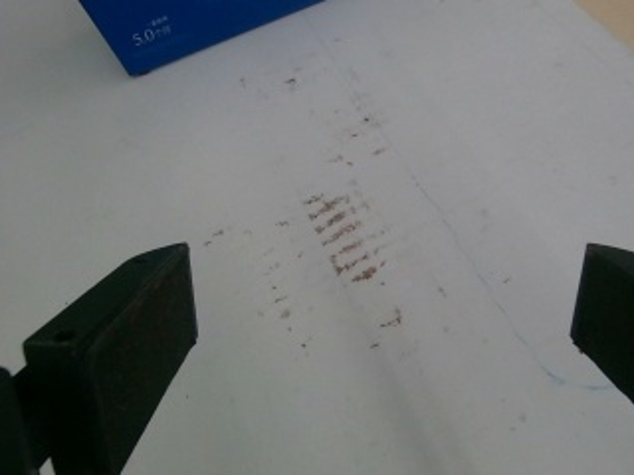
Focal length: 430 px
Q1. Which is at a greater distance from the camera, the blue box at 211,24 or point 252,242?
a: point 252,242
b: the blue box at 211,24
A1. b

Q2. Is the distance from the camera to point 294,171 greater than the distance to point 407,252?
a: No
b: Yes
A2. b

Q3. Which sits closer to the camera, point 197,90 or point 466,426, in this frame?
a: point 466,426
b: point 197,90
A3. a

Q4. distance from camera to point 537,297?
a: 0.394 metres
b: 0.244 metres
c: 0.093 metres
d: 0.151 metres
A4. b

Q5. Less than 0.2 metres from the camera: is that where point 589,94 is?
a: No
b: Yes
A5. a

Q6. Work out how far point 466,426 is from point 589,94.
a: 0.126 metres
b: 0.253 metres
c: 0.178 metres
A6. b

